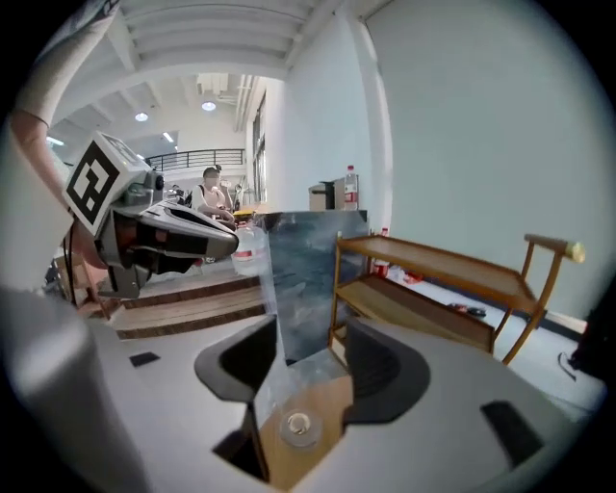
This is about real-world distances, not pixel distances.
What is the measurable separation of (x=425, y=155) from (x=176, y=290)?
219.7 centimetres

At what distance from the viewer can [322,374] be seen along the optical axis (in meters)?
0.70

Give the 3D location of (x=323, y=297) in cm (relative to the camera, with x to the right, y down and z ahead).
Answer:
(7.3, 26.8, 72.2)

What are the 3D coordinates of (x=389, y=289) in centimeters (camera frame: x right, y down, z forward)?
(40.0, 22.3, 66.3)

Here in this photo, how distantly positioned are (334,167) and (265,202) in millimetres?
2608

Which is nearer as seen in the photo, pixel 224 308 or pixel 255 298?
pixel 224 308

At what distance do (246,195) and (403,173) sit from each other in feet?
18.12

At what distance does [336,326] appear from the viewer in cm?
79.3

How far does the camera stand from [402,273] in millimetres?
852

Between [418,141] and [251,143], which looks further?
[251,143]

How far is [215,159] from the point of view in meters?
5.58

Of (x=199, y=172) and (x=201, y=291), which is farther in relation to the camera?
(x=199, y=172)

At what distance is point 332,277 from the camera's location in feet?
2.36

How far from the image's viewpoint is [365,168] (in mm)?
736

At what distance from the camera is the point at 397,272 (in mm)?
880

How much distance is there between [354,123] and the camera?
0.72 metres

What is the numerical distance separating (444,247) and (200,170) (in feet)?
27.20

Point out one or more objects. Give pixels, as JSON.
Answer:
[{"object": "small clear container", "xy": [299, 425]}]
